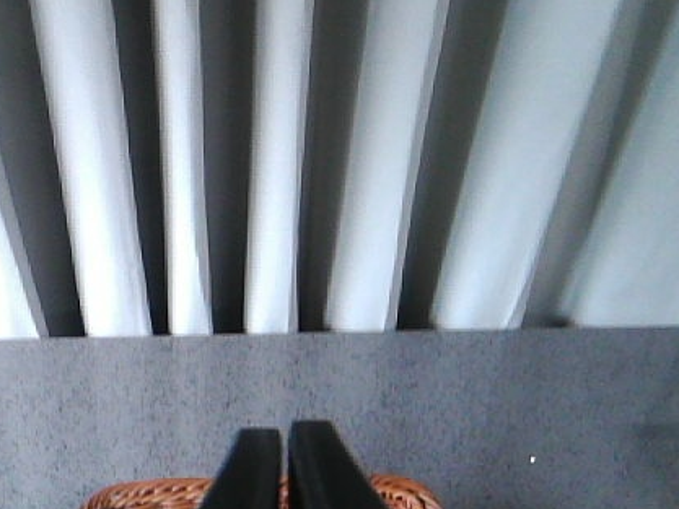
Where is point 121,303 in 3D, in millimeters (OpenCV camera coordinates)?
(-196, 44, 708)

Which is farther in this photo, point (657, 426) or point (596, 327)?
point (596, 327)

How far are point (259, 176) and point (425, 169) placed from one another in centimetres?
14.9

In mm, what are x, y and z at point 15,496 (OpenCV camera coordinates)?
(-241, 180, 583)

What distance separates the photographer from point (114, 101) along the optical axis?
0.587 m

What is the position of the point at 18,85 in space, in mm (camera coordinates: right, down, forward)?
(-243, -128, 599)

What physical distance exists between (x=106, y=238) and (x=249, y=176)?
13.1cm

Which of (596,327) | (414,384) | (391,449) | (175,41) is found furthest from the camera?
(596,327)

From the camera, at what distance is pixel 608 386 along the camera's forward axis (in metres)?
0.731

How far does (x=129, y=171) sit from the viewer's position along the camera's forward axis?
2.068 ft

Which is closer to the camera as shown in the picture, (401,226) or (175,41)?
(175,41)

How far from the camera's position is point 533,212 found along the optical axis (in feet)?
2.242

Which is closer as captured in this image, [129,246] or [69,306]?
[129,246]

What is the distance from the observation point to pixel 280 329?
74.9 centimetres

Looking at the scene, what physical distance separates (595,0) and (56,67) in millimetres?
379

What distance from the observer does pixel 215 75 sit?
60.5cm

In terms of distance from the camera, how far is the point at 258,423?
66.1cm

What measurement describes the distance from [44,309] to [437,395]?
14.20 inches

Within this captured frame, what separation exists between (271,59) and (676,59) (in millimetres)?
317

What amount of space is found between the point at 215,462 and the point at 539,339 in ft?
1.098

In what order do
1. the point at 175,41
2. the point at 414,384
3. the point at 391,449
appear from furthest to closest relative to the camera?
the point at 414,384
the point at 391,449
the point at 175,41

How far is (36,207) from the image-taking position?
658mm

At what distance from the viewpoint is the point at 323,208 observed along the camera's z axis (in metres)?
0.697
